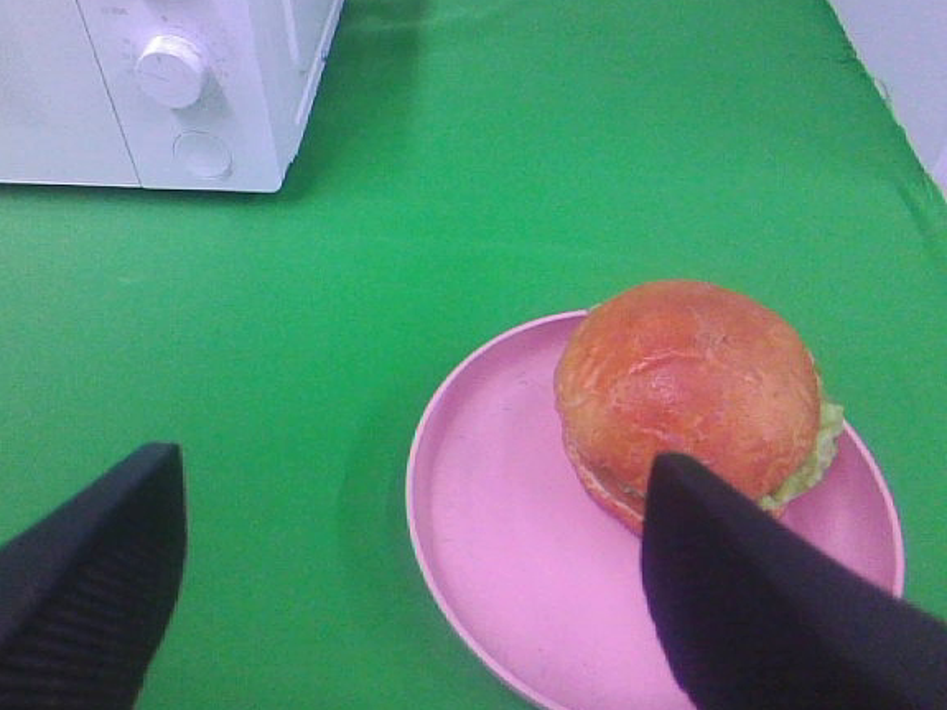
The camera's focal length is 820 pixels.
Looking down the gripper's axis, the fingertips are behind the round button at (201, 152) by 411 mm.
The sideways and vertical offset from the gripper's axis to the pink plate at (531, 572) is 53 mm to the right and 172 mm down.
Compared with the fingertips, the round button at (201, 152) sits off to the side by 127 mm to the left.
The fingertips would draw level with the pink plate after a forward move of 191 mm.
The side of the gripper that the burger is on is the right.
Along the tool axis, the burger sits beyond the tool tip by 186 mm.
